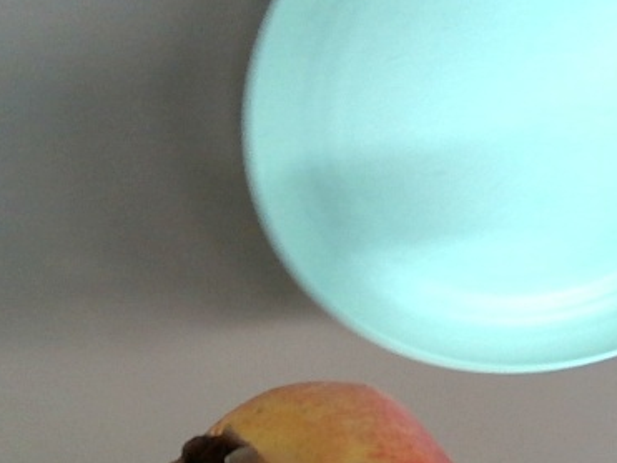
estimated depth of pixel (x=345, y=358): 0.334m
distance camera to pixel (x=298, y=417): 0.137m
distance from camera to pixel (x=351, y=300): 0.294m
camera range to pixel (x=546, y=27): 0.232m
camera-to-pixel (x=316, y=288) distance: 0.287m
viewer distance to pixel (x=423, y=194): 0.273m
